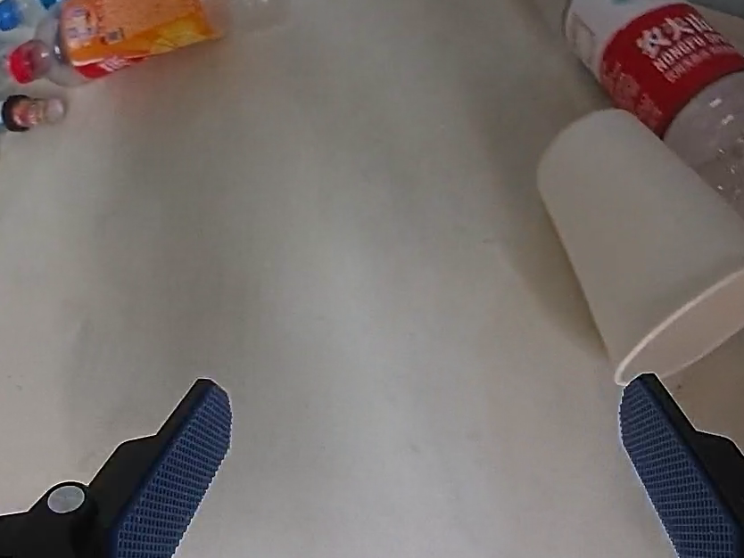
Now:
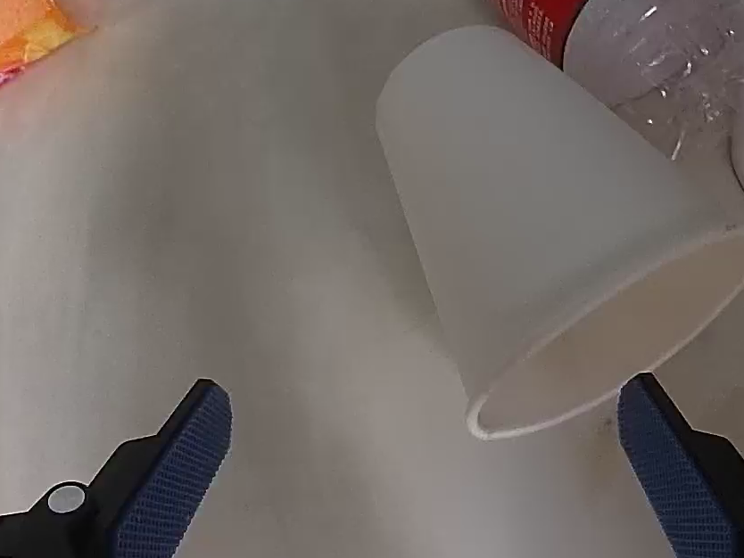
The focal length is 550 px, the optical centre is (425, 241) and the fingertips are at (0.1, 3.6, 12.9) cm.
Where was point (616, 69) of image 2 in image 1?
[699, 146]
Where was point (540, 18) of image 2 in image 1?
[650, 106]
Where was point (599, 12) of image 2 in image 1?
[695, 110]
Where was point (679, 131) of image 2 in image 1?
[733, 195]
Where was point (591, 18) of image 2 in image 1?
[689, 113]
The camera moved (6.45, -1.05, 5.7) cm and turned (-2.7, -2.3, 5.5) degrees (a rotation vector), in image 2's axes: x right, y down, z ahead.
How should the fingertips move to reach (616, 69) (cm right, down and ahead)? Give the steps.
Same point in image 1: (699, 146)
Lens distortion: too large to triangulate
Depth by eye: about 13.7 cm
Right of the camera: about 5.2 cm
Down from the camera: about -4.6 cm
From the fingertips = (right, down, depth) - fingertips = (5.2, -4.6, 13.7) - (0.1, 3.6, 12.9) = (5.1, -8.2, 0.8) cm
Would closing now pinch that exact spot? no
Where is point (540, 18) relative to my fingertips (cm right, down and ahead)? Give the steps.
Same point in image 1: (650, 106)
Lens distortion: too large to triangulate
Depth by eye: about 15.5 cm
Right of the camera: about 3.5 cm
Down from the camera: about -6.8 cm
From the fingertips = (right, down, depth) - fingertips = (3.5, -6.8, 15.5) - (0.1, 3.6, 12.9) = (3.4, -10.4, 2.6) cm
Would closing now pinch that exact spot? no
